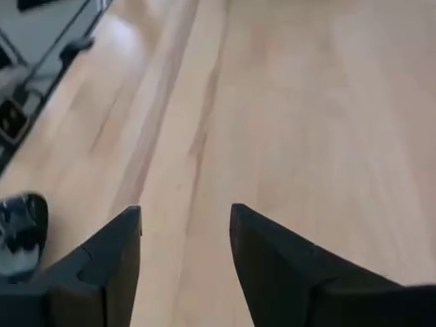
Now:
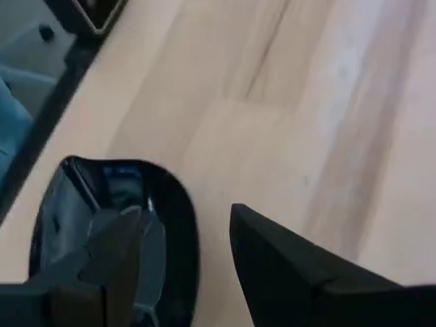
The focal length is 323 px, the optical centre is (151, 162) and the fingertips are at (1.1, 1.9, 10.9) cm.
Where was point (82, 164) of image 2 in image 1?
out of view
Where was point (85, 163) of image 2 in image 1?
[0, 206]
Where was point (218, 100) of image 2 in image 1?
[75, 162]
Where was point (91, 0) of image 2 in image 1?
[6, 125]
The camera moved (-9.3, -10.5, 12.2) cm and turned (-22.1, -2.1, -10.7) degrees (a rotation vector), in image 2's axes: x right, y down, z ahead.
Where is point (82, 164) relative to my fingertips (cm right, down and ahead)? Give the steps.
In image 1: out of view, so can't triangulate
Depth ~ 17.7 cm
Right of the camera = (x - centre x) * depth / focal length = (82 - 151) * 17.7 / 323 = -3.8 cm
Down from the camera = (y - centre y) * depth / focal length = (164 - 162) * 17.7 / 323 = 0.1 cm
From the fingertips = (right, down, depth) - fingertips = (-3.8, 0.1, 17.7) - (1.1, 1.9, 10.9) = (-4.9, -1.8, 6.8) cm
Between the fingers? no
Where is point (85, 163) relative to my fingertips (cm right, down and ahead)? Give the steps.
In image 1: (0, 206)
Lens distortion: small
Without the rotation = (0, 206) rotated by (22.1, 2.1, 10.7) degrees = (15, 51)
Disparity in y = 51 - 163 = -112 px
Pixels from centre = 51 - 162 = -111 px
Depth = (focal length * move down - pixels from centre * move ahead) / disparity = (323 * (-10.5) - (-111) * 12.2) / (-112) = (-3391.5 - (-1354.2)) / (-112) = -2037.3 / (-112) = 18.2 cm
Right of the camera = (x - centre x) * depth / focal length = (85 - 151) * 18.2 / 323 = -3.7 cm
Down from the camera = (y - centre y) * depth / focal length = (163 - 162) * 18.2 / 323 = 0.1 cm
From the fingertips = (right, down, depth) - fingertips = (-3.7, 0.1, 18.2) - (1.1, 1.9, 10.9) = (-4.8, -1.8, 7.3) cm
Between the fingers? no
